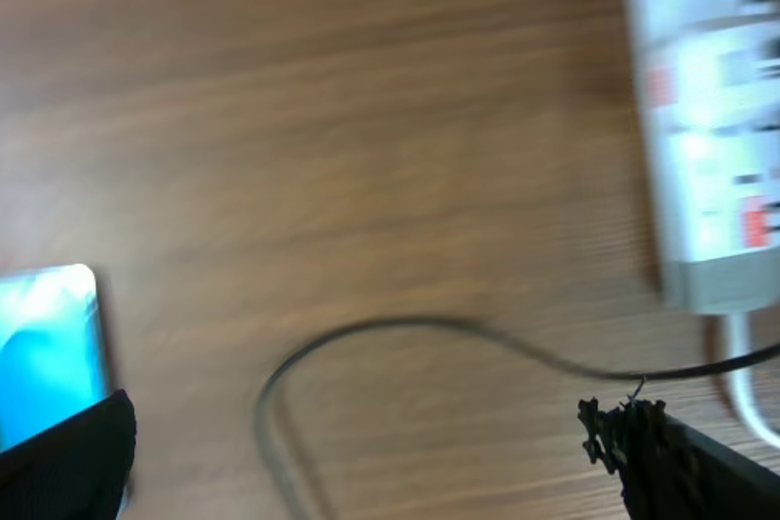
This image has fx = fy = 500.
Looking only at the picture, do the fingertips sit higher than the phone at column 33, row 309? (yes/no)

no

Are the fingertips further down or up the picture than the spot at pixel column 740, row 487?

up

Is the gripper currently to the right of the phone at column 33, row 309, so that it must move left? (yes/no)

yes

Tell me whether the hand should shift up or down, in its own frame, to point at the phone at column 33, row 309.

down

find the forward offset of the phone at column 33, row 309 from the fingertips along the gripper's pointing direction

6.5 in

